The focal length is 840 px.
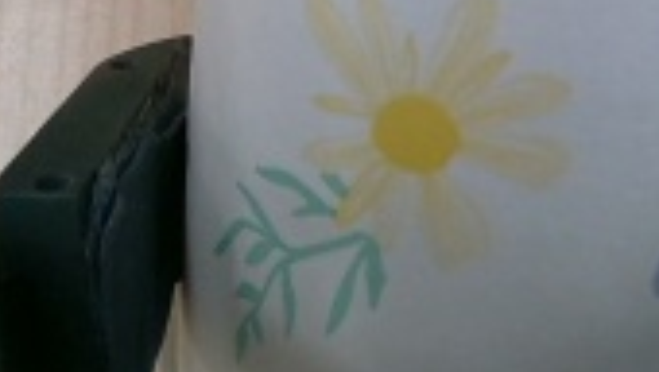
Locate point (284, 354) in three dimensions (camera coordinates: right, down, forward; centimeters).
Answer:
(-0.3, 1.2, 6.5)

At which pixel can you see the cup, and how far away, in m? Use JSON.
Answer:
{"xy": [525, 9], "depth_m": 0.047}

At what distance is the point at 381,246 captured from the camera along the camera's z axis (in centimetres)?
5.6

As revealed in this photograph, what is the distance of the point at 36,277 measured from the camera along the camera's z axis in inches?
2.66

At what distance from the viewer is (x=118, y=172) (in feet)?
0.231

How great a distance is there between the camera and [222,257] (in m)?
0.067

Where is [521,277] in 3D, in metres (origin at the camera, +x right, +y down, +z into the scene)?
(0.012, 0.006, 0.055)

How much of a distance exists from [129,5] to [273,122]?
0.382 feet

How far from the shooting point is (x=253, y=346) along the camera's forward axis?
0.067 m

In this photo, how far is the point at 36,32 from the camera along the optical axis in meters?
0.162

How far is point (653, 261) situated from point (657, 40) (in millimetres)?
15

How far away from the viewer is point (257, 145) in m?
0.059

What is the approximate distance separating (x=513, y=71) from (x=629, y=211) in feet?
0.040

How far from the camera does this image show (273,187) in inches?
2.34
